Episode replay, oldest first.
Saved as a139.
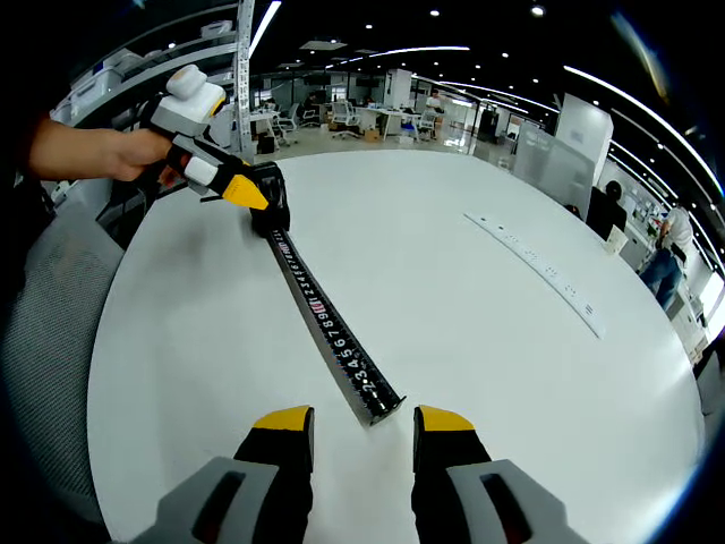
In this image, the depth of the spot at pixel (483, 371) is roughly 17.4 centimetres.
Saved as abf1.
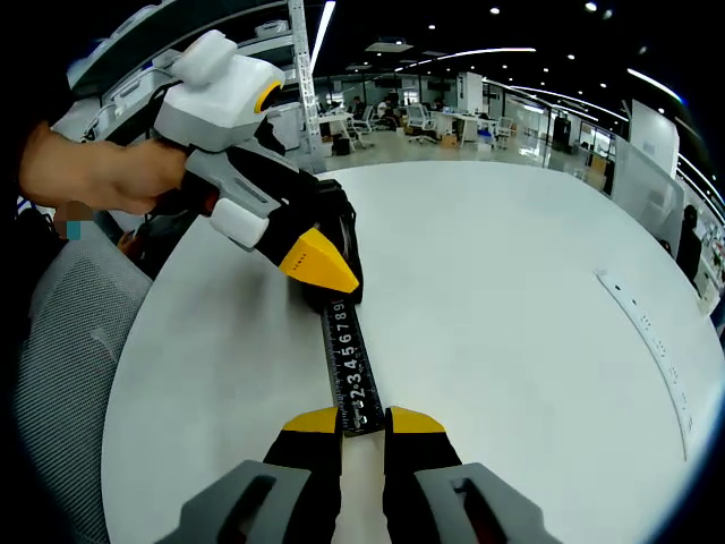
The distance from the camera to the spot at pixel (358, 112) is 419.0 centimetres.
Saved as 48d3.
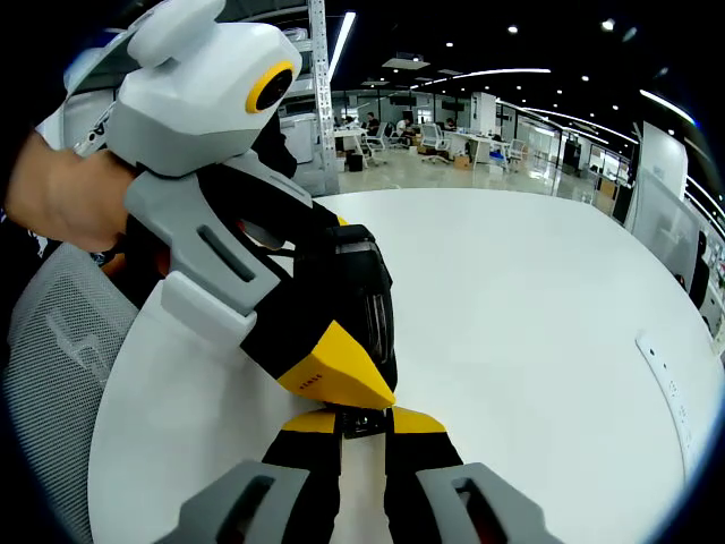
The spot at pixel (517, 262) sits 24.1 centimetres from the camera.
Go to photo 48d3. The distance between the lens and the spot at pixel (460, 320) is 18.1 centimetres.
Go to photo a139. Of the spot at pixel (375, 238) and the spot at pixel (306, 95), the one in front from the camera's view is the spot at pixel (375, 238).
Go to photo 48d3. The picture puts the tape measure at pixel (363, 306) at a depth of 9.7 centimetres.
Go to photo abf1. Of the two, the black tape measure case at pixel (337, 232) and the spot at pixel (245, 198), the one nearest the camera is the spot at pixel (245, 198).
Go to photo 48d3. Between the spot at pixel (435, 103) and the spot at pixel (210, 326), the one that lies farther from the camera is the spot at pixel (435, 103).
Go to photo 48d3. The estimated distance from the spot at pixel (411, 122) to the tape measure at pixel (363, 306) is 614.0 centimetres.
